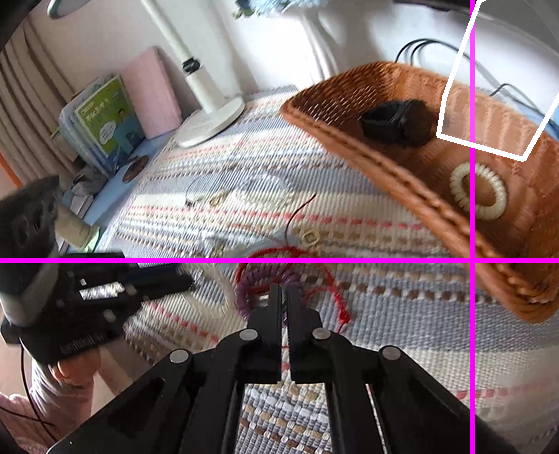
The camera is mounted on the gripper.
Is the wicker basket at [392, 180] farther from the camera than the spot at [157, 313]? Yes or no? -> no
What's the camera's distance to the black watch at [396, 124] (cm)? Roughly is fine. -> 16 cm from the camera.
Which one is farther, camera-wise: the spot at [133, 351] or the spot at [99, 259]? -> Farther: the spot at [133, 351]
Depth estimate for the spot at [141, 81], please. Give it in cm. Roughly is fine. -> The spot at [141, 81] sits about 43 cm away.
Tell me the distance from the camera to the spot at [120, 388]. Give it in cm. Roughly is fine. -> Its depth is about 15 cm.
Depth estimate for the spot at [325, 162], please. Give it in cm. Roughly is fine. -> The depth is 23 cm.
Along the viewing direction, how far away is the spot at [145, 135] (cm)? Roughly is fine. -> I'd say 63 cm.
